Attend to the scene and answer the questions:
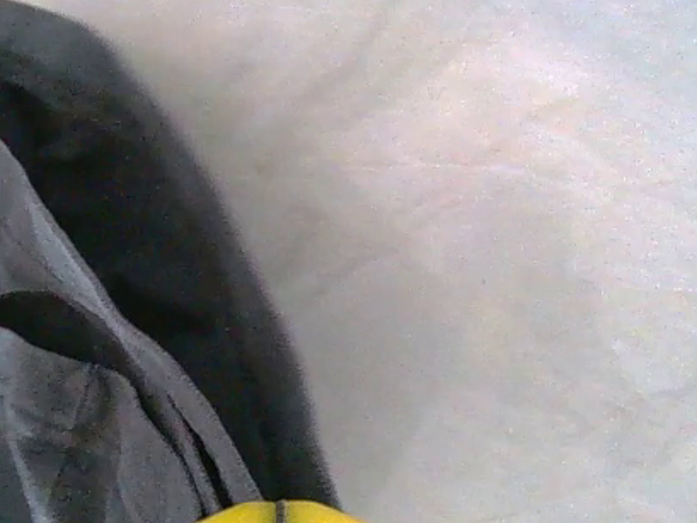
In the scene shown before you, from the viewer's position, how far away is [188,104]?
22.4cm

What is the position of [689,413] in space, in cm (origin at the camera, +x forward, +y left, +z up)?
(19.7, -9.5, -4.3)

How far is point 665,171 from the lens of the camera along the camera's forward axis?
0.195 m

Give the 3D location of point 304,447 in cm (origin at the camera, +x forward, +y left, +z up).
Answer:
(22.2, 1.5, -6.2)

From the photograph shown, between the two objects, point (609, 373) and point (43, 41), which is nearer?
point (609, 373)

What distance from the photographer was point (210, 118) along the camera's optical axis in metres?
0.222

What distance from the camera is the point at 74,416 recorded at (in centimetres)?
16.3

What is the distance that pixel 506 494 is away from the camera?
210mm

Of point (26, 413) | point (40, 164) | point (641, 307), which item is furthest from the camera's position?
point (40, 164)

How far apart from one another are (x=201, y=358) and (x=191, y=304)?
19 millimetres

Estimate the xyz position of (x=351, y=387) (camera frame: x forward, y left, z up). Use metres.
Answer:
(0.218, -0.001, -0.041)

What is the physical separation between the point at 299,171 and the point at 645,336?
11.3 cm

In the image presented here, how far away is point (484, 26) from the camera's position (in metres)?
0.202

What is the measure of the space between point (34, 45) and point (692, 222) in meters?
0.217

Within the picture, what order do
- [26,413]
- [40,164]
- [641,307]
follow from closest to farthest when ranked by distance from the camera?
[26,413]
[641,307]
[40,164]

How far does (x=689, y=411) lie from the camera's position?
0.197 m

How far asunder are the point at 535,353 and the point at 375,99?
3.56 inches

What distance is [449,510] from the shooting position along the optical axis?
8.42 inches

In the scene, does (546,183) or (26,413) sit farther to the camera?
(546,183)

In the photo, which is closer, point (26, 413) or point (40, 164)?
point (26, 413)

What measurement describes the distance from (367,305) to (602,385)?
72 millimetres

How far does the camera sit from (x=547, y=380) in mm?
205

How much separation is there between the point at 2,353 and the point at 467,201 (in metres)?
0.138
